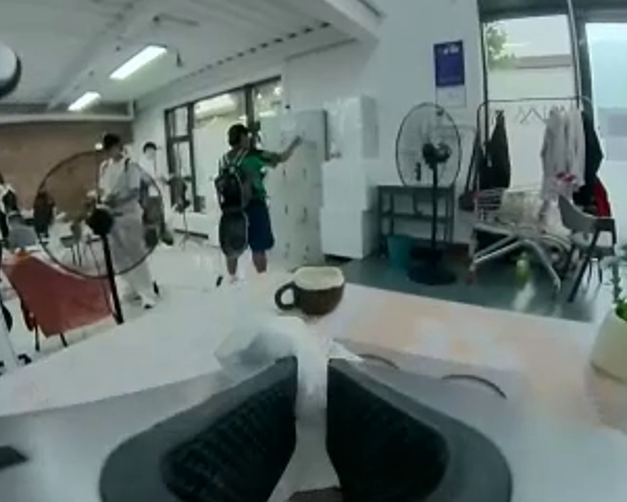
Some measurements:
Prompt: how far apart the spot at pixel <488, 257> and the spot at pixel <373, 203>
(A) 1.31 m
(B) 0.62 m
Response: A

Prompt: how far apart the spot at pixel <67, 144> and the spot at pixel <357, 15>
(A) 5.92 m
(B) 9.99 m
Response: A

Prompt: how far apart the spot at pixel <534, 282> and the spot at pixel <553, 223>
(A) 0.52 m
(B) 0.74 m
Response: A

